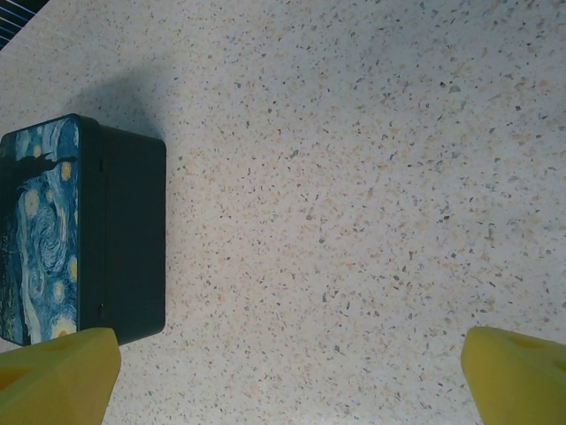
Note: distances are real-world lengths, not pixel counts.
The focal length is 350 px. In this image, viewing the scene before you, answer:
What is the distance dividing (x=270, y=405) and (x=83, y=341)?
0.192m

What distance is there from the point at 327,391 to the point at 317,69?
0.208 meters

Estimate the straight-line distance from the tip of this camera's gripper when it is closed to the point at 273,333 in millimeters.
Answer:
154

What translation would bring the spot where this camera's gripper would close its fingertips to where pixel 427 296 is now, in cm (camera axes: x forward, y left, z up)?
(9.6, -7.7, -0.9)

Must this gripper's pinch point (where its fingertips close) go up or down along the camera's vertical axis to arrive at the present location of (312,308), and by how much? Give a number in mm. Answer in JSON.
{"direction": "down", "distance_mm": 25}

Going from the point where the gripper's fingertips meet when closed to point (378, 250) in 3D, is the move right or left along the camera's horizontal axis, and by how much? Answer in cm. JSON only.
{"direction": "right", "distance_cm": 5.4}

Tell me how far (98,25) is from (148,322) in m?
0.307

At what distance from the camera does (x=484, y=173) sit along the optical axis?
177 mm

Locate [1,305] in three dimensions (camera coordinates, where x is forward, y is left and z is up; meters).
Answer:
(0.290, 0.240, -0.076)

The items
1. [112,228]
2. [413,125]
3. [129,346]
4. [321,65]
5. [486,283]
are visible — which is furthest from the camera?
[129,346]

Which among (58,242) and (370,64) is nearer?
(370,64)

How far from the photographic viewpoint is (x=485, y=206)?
6.93 inches

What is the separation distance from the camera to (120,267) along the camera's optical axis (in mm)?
257

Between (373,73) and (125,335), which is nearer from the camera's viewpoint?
(373,73)

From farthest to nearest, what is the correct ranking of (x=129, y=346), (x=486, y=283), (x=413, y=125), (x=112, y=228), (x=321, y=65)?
(x=129, y=346)
(x=112, y=228)
(x=321, y=65)
(x=413, y=125)
(x=486, y=283)

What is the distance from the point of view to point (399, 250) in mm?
198

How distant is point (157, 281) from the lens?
287 millimetres

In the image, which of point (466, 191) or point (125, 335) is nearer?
point (466, 191)

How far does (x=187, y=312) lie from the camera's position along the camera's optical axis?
0.924 feet

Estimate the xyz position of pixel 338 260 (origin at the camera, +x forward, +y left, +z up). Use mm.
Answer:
(216, -34, -28)

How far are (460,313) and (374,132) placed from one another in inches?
4.39

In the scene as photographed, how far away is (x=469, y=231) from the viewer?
180mm

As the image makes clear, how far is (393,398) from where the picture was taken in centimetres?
19.7

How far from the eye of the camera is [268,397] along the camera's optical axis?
240 mm

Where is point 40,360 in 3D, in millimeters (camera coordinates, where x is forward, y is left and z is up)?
(72, 52, -31)

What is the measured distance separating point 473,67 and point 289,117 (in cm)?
11.2

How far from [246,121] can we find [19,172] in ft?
0.622
